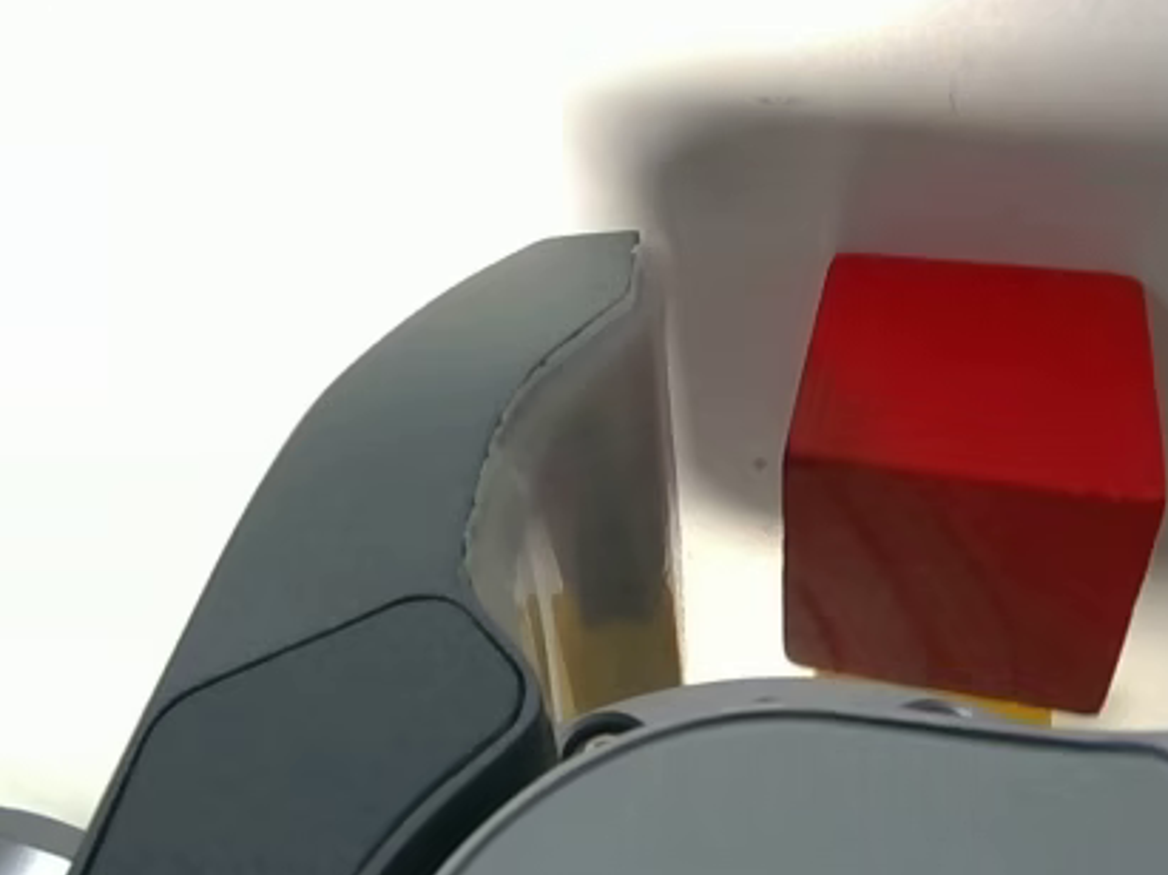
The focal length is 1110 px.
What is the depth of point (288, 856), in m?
0.061
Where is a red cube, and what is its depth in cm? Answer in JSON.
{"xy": [1035, 370], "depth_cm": 12.3}
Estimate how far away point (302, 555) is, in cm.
7.9
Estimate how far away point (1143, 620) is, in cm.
17.8
